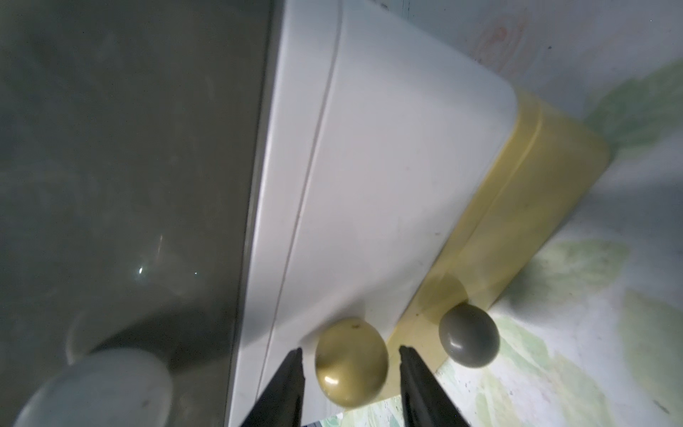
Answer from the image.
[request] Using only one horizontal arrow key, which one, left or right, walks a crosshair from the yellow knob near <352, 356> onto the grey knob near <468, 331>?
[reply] Right
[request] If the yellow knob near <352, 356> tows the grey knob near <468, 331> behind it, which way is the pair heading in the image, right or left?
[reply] Left
